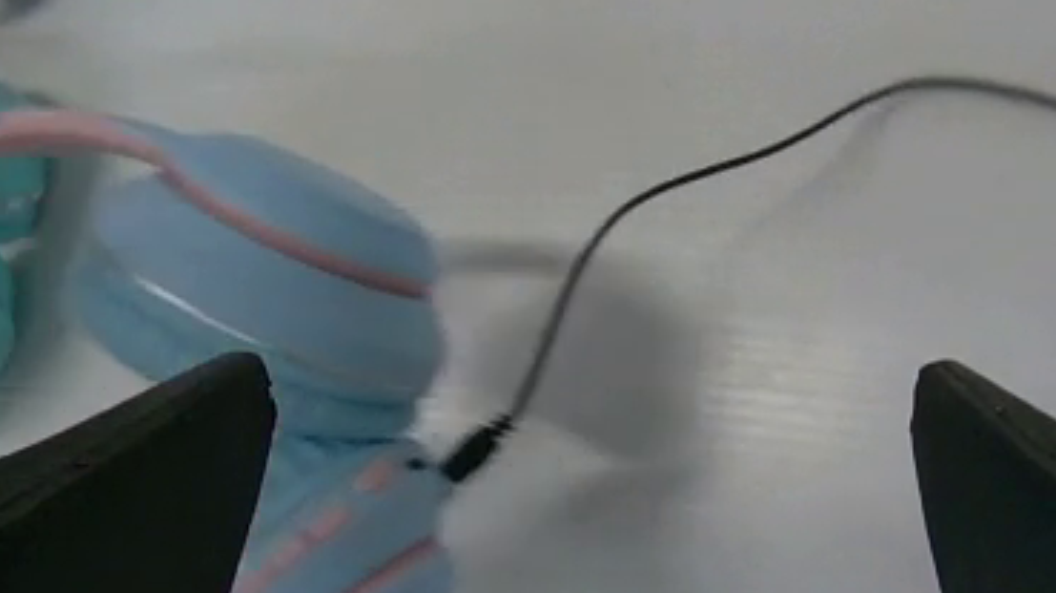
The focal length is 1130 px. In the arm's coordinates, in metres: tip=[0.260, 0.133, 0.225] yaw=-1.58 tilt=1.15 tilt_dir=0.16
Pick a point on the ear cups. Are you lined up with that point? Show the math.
Ear cups: pixel (261, 293)
Where the gripper would land, going straight down: (863, 465)
Error right in the picture ≈ -0.107 m
Error up in the picture ≈ 0.032 m
Picture right, in the arm's axes = (cos(yaw), sin(yaw)) = (cos(-1.58), sin(-1.58)) = (-0.009, -1.000)
Picture up, in the arm's axes = (-sin(yaw), cos(yaw)) = (1.000, -0.009)
Move = error right * picture right + error up * picture up = -0.107 * (-0.009, -1.000) + 0.032 * (1.000, -0.009) = (0.033, 0.107) m
New position = tip + move = (0.260, 0.133) + (0.033, 0.107) = (0.293, 0.240) m
Distance to move = sqrt(0.033^2 + 0.107^2) = 0.112 m
Lined up (within 0.02 m)? 0.112 >= 0.02, so no
